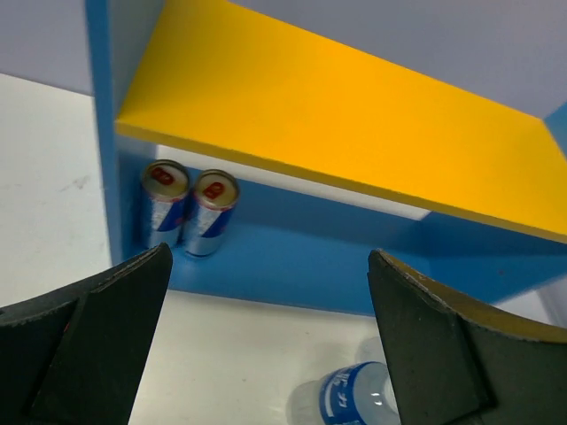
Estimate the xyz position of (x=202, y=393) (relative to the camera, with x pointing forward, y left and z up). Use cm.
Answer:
(39.6, 9.2, -20.6)

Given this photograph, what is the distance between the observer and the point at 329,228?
580 millimetres

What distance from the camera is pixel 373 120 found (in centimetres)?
31.3

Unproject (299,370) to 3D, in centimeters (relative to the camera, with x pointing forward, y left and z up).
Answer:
(44.9, -2.3, -20.3)

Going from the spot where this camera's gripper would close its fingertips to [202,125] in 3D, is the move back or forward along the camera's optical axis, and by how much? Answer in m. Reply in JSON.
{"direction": "forward", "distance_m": 0.091}

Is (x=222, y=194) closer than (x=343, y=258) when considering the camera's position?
Yes

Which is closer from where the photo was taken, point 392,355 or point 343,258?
point 392,355

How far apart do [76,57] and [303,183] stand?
40.3 centimetres

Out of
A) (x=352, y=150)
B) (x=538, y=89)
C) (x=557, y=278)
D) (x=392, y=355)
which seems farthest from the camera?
(x=538, y=89)

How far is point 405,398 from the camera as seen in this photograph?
0.105 metres

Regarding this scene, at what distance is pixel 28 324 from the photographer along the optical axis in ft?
0.225

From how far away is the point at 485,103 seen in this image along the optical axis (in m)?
0.416

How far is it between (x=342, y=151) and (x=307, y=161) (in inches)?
1.45

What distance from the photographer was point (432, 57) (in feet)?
1.726

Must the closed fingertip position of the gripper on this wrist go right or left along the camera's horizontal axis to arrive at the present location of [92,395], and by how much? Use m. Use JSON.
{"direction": "left", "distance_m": 0.044}

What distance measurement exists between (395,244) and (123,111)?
509 millimetres

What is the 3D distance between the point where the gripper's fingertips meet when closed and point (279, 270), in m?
0.361

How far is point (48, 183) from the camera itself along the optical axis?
0.462 m

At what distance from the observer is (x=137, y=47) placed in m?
0.234

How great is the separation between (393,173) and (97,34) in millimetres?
223

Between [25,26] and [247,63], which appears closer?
[247,63]

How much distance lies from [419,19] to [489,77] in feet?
0.560

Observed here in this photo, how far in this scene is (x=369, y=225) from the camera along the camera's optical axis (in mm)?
617

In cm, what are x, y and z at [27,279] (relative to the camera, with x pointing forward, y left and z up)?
(39.5, 29.4, -7.4)

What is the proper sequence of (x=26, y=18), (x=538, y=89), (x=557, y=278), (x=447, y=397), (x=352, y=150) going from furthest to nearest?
(x=538, y=89)
(x=26, y=18)
(x=557, y=278)
(x=352, y=150)
(x=447, y=397)

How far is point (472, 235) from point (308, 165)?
406 mm

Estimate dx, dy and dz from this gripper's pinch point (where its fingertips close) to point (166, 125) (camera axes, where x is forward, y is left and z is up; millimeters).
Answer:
(79, 71, 77)
